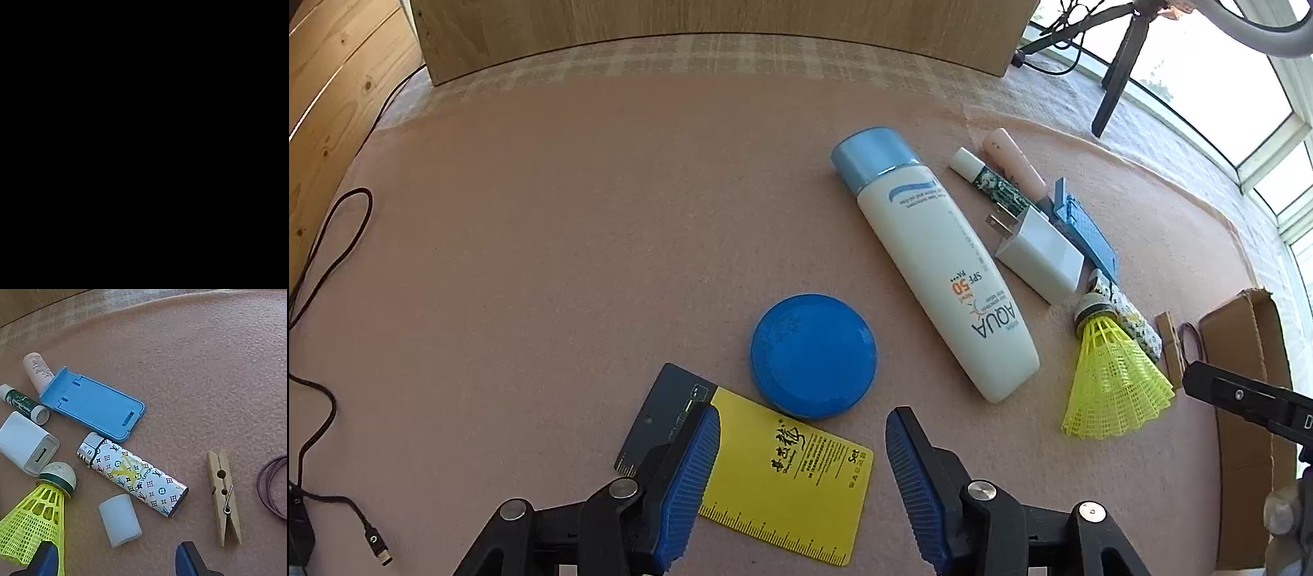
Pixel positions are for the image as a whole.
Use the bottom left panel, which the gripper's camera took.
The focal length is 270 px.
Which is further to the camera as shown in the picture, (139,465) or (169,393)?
(169,393)

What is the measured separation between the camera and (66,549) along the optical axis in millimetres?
168

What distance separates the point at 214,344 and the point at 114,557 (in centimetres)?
18.2

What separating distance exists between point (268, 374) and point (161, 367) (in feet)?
0.28

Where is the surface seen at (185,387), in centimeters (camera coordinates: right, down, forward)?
(3.2, -3.5, 20.4)

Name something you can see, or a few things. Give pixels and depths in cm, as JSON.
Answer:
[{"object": "white cap", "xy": [120, 520], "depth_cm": 15.9}, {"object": "clothespin", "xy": [224, 500], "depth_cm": 15.0}, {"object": "yellow shuttlecock", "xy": [31, 524], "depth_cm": 13.8}]

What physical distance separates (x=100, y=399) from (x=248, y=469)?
0.12 metres

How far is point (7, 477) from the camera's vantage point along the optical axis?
0.21m

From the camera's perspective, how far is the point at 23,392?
0.802 ft

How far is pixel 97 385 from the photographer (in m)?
0.21

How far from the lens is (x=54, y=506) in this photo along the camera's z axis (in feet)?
0.52

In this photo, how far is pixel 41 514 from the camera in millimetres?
147

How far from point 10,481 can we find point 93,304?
0.699 ft

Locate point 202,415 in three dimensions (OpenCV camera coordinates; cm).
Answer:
(4.2, -1.3, 19.1)

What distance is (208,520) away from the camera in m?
0.16

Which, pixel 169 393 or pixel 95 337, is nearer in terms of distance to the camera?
pixel 169 393

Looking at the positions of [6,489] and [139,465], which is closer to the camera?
[139,465]

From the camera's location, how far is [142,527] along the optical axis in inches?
6.48
